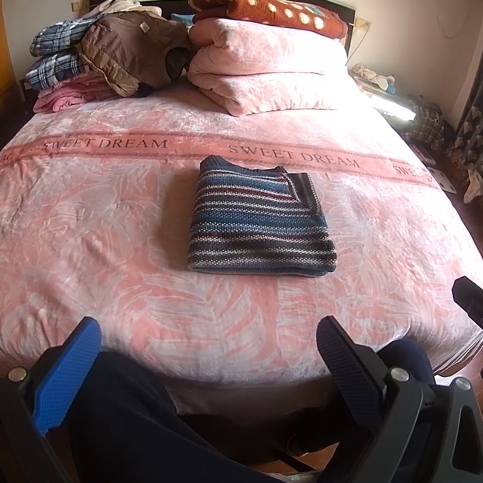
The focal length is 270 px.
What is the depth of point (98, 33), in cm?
69.2
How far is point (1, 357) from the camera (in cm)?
36.3
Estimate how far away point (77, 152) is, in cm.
67.6
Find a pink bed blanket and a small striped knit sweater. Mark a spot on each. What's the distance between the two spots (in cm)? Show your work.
Pink bed blanket: at (74, 225), depth: about 51.4 cm
Small striped knit sweater: at (256, 222), depth: about 47.3 cm
Gap across the image: about 37.2 cm
Depth gap = 51.4 - 47.3 = 4.1 cm
Distance = sqrt(gap across the image^2 + depth gap^2) = sqrt(37.2^2 + 4.1^2) = 37.4 cm
